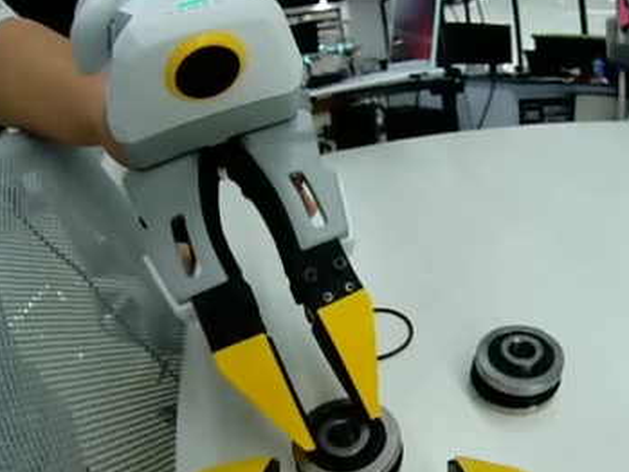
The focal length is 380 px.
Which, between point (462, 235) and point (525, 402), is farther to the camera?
point (462, 235)

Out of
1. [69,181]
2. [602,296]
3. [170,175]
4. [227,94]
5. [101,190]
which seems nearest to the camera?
[227,94]

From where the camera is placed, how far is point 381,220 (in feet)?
1.112

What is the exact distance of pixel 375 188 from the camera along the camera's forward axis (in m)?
0.424

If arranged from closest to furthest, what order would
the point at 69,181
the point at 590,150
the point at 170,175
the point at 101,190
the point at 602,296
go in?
the point at 170,175 < the point at 602,296 < the point at 69,181 < the point at 101,190 < the point at 590,150

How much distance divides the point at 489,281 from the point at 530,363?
0.098 metres

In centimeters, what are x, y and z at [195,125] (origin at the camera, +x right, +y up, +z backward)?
(-4.2, 3.9, -12.6)

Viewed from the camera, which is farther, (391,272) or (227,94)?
(391,272)

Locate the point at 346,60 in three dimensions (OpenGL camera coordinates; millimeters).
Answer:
(296, 1885, -3778)

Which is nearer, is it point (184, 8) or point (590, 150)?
point (184, 8)

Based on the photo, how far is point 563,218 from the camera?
0.940ft

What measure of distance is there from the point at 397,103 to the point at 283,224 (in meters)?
2.630

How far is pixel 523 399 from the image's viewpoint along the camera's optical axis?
5.05 inches

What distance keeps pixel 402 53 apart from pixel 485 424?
84.9 cm

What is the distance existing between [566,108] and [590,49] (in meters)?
0.785

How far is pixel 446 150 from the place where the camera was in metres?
0.534

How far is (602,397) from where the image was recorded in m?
0.126

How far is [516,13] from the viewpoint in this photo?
116.95 inches

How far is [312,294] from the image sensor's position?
13.6 cm

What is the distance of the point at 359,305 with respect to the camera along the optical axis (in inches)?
5.34

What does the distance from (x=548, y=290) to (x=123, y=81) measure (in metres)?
0.244

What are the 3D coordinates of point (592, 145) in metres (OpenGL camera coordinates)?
(0.448, 0.164, -0.497)

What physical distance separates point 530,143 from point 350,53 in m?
3.798
